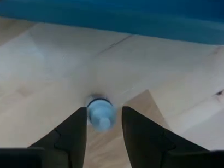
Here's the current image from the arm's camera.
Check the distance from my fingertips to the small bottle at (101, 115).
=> 0.008 meters
